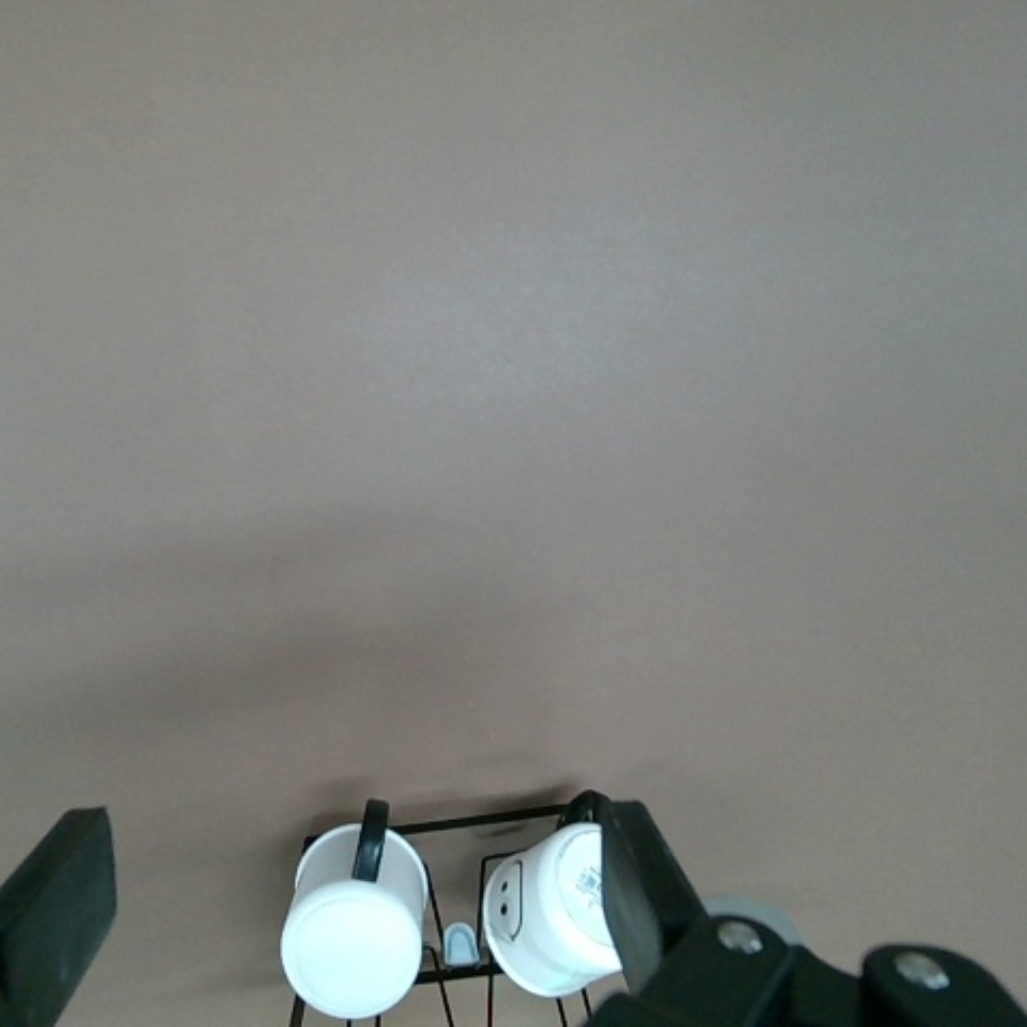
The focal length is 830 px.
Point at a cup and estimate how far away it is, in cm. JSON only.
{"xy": [354, 925], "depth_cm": 49.5}
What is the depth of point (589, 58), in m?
0.577
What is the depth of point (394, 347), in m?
0.606
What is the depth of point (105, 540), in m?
0.625
